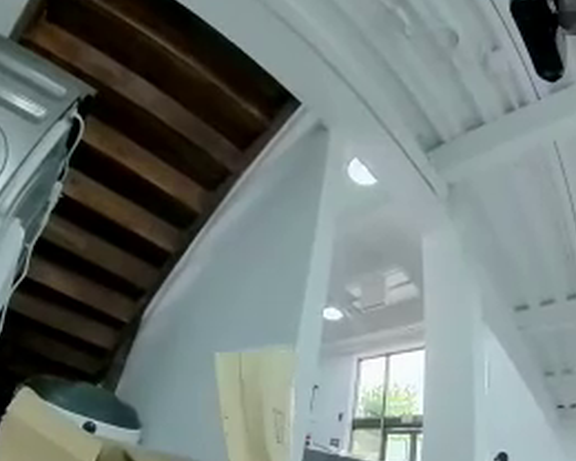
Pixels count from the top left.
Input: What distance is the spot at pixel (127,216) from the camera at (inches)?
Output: About 65.2 inches
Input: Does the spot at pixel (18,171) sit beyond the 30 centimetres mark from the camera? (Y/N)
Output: Y
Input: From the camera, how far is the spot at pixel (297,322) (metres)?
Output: About 0.950 metres
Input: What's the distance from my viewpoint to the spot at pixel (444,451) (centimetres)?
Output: About 110.5 centimetres
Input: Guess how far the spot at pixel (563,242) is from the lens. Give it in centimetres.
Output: About 205.6 centimetres
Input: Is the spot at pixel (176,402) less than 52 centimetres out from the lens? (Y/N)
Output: N
